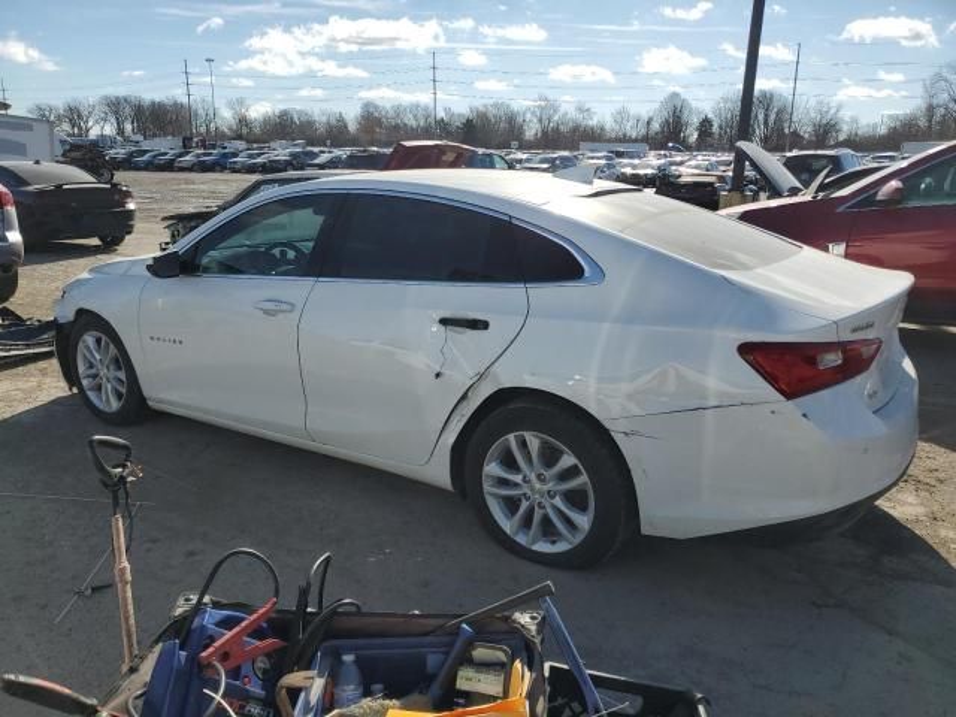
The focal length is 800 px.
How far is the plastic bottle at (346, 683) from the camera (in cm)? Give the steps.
Endpoints: (347, 652), (347, 706)
Actual size ≈ 13.5 cm
Size in pixels = 706 - 652 = 54 px
Depth = focal length · actual size / size in pixels = 800 · 13.5 / 54 = 200.0 cm
